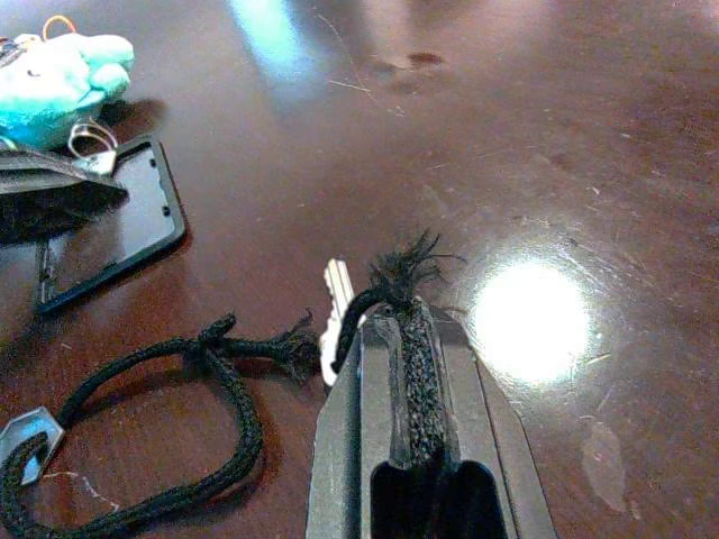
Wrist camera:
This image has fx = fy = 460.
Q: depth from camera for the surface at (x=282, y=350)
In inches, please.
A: 5.4
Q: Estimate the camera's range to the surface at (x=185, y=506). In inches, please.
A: 4.6
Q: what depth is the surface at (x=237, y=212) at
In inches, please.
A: 7.7
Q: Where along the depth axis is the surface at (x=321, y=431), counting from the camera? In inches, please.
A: 2.8
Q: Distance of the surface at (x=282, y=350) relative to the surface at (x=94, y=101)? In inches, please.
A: 9.2
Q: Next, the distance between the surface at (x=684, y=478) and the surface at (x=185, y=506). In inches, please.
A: 4.6
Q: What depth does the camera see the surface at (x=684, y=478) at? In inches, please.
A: 3.8
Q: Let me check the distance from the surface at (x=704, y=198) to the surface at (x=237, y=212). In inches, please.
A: 6.6
